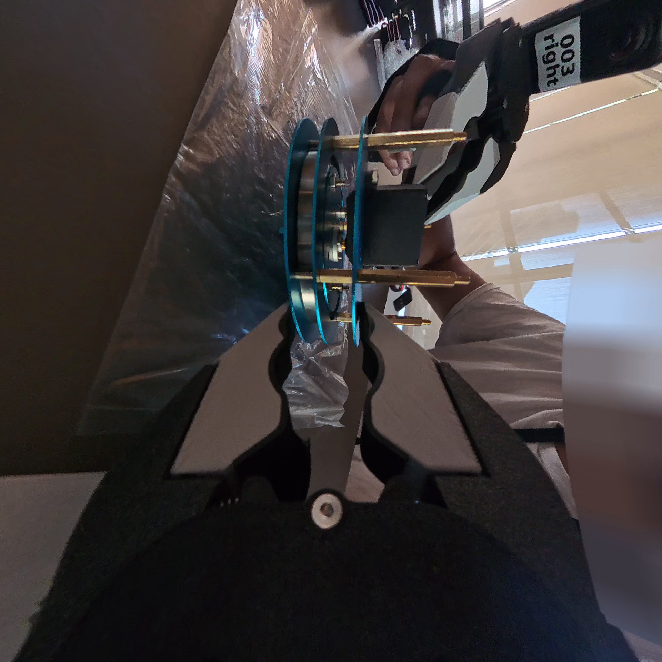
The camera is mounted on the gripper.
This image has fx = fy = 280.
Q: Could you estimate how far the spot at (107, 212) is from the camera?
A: 3.6 in
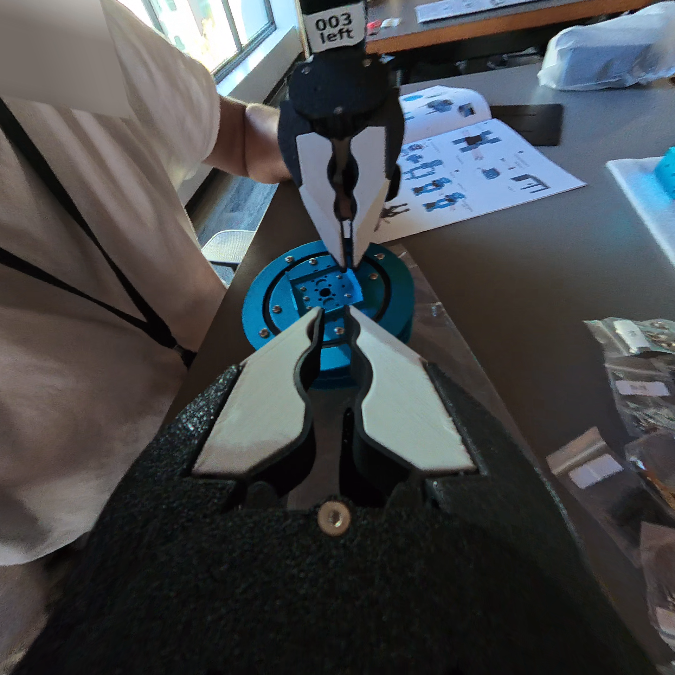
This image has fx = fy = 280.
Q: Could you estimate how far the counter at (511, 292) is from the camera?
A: 10.3 in
